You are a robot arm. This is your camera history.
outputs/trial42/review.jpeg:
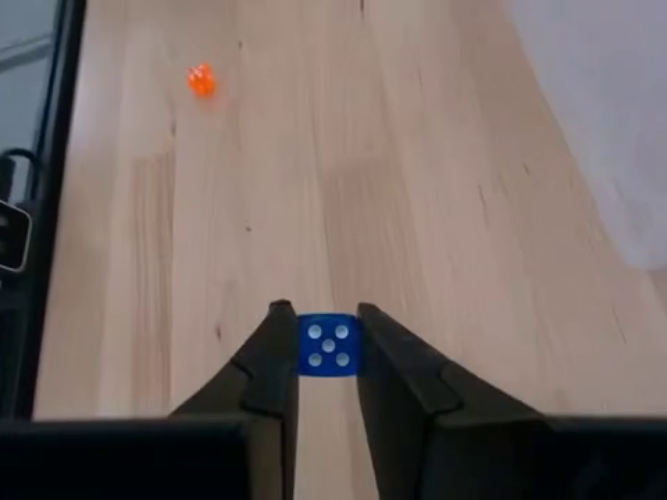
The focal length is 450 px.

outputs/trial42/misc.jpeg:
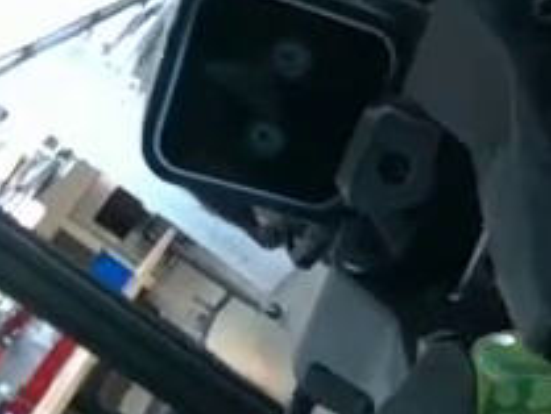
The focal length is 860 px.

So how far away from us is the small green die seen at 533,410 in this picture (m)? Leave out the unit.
0.10

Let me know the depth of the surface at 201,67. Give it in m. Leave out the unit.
0.18

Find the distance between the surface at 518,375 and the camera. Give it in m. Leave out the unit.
0.10

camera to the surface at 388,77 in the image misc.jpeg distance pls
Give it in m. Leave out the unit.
0.18

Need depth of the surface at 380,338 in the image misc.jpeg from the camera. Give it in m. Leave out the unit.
0.20

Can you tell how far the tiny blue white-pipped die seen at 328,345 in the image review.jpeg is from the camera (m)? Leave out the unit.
0.10

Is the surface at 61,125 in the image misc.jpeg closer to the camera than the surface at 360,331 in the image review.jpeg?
no

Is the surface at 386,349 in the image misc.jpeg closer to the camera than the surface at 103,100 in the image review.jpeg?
yes

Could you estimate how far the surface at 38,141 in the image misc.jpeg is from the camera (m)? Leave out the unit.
5.06

